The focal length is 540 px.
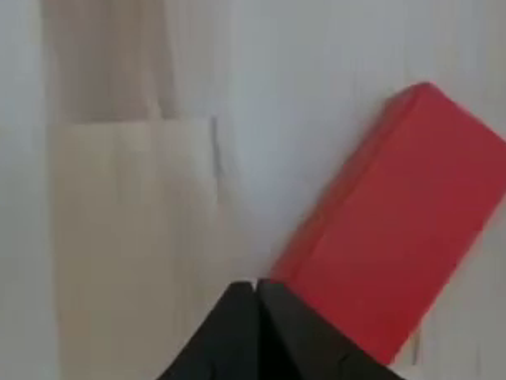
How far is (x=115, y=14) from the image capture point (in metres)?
0.121

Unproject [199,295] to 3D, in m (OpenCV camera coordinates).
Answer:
(-0.013, 0.025, 0.123)

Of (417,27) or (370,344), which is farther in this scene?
(417,27)

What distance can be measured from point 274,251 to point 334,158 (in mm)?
26

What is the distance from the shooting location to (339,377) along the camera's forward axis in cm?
6.6

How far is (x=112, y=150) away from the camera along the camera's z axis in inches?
4.73

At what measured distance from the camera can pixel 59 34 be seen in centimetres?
11.9

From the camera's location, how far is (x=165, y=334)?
0.121 meters

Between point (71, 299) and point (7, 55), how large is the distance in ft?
0.187

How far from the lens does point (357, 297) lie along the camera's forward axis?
0.377 feet

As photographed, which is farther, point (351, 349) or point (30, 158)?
point (30, 158)

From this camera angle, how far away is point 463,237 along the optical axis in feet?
0.392

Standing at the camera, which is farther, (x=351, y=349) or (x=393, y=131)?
(x=393, y=131)

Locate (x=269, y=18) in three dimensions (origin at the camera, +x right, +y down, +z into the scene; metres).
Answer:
(0.004, -0.040, 0.128)

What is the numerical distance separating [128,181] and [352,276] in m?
0.054

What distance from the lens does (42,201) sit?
117 mm

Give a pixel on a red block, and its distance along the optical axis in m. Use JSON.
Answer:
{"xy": [402, 223], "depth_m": 0.118}

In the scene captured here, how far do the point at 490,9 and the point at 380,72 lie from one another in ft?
0.106
